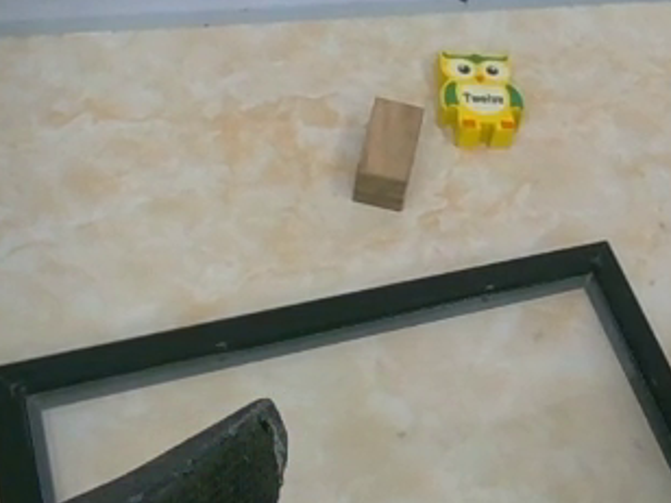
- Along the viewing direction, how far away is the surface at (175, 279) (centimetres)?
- 53.5 centimetres
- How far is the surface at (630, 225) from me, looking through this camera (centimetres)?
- 57.8 centimetres
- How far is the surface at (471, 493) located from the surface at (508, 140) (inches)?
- 9.4 inches
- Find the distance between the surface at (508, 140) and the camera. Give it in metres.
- 0.605 metres
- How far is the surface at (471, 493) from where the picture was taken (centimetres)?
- 47.1 centimetres
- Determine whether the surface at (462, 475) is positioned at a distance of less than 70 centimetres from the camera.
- Yep
